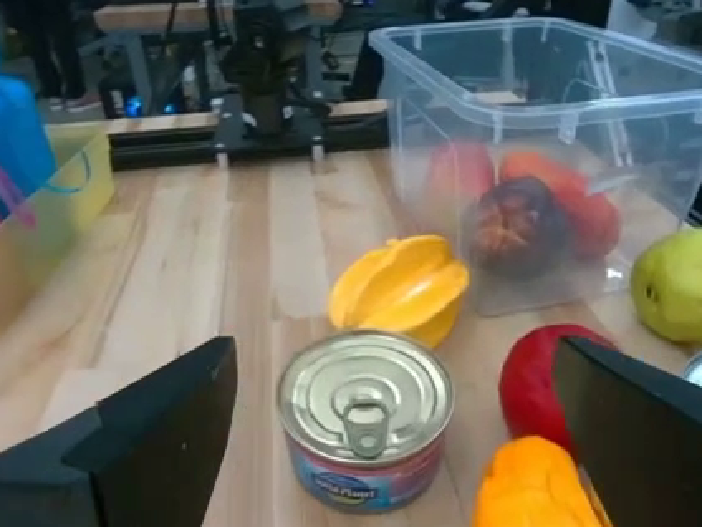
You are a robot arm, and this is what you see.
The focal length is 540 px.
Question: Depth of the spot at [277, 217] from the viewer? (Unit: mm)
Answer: 499

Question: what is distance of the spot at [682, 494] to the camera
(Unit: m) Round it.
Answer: 0.07

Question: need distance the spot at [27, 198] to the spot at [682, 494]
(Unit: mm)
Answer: 433

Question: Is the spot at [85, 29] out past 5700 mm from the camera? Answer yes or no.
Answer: no

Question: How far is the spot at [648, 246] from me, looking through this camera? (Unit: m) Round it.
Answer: 0.37

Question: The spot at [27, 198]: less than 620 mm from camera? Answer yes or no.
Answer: yes

